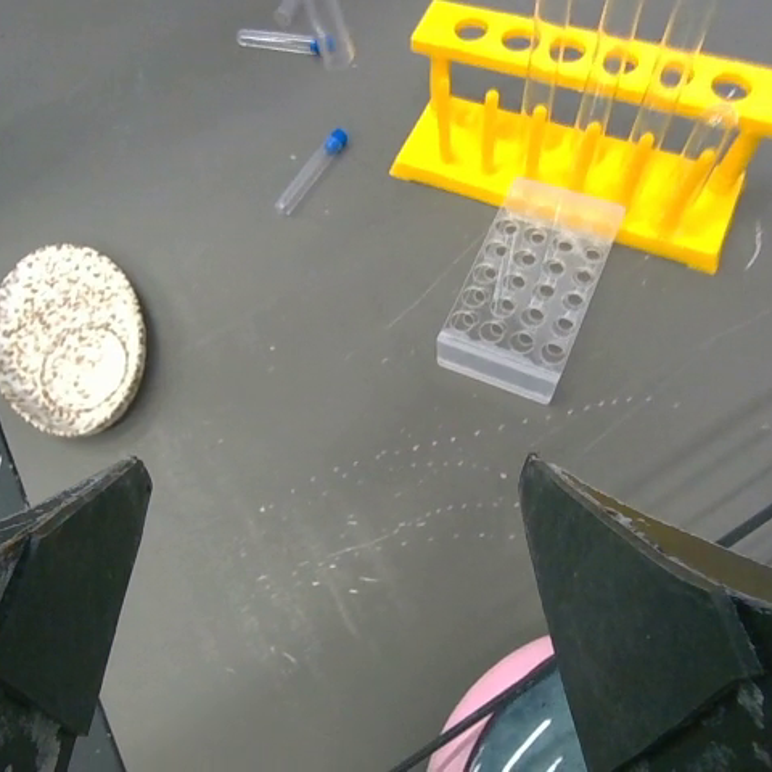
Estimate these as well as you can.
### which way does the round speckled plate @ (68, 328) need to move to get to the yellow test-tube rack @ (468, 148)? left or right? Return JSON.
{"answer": "right"}

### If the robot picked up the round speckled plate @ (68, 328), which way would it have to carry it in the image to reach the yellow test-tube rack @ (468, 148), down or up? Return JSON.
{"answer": "up"}

